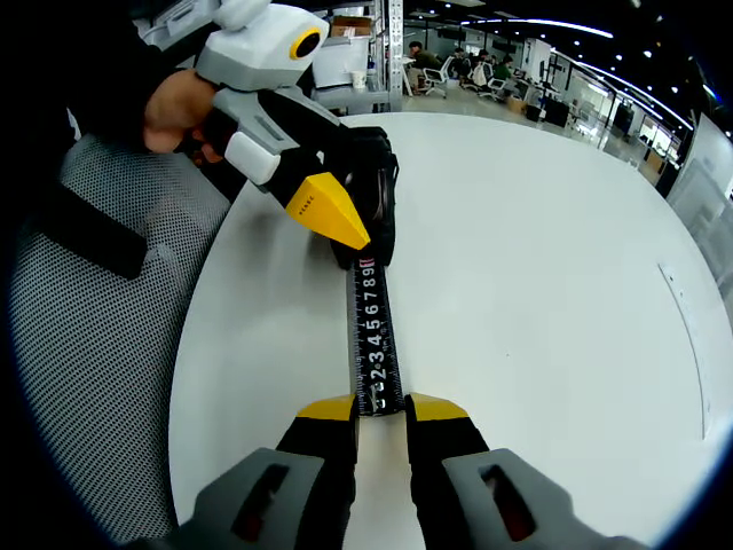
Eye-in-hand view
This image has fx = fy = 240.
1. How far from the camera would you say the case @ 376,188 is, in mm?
141 millimeters
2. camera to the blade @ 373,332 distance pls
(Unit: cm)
13.5 centimeters
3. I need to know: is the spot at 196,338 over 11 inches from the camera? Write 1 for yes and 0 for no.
0
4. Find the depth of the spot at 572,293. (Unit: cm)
15.8 centimeters
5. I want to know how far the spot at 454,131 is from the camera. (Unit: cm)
35.0 centimeters
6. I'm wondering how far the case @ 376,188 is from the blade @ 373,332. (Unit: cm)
8.6 centimeters
